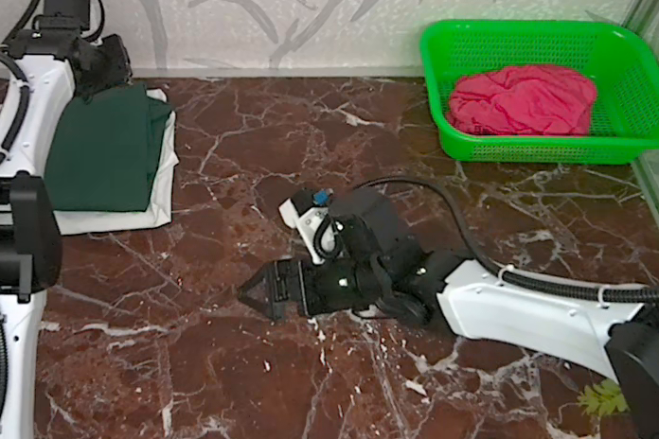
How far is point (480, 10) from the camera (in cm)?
120.0
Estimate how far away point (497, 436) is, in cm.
84.7
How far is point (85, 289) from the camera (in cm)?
97.8
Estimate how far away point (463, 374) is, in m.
0.896
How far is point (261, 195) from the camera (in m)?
1.080
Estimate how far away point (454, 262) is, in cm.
66.8
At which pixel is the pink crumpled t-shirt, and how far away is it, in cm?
(539, 100), 113.1 cm
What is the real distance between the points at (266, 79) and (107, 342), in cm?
54.1
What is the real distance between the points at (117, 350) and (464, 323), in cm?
47.6
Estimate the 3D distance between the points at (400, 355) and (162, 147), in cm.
47.1
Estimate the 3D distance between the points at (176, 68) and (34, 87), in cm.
53.5
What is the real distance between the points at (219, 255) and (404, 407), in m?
0.323
